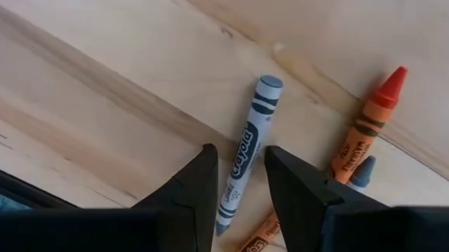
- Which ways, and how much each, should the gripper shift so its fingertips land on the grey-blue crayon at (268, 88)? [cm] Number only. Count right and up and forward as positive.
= 0.5, 3.3, -1.1
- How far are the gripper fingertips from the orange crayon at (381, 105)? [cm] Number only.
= 5.4
